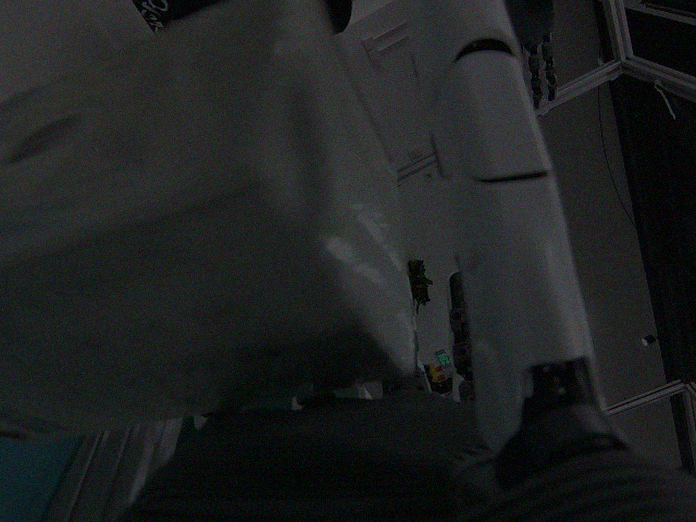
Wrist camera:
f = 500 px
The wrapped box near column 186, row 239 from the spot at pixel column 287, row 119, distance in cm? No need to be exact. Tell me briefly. roughly 4 centimetres
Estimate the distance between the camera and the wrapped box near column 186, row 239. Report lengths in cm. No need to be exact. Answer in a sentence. I'd say 12 centimetres.
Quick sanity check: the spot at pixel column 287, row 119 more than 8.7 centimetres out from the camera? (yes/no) Yes.
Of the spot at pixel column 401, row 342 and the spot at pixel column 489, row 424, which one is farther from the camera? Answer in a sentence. That would be the spot at pixel column 401, row 342.
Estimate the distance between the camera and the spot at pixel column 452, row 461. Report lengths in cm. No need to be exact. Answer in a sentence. I'd estimate 8 centimetres.
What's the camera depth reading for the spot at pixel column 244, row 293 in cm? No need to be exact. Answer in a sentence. It's 14 centimetres away.
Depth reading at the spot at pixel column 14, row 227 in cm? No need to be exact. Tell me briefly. About 13 centimetres.
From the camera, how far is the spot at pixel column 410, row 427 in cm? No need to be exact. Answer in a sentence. Its depth is about 10 centimetres.
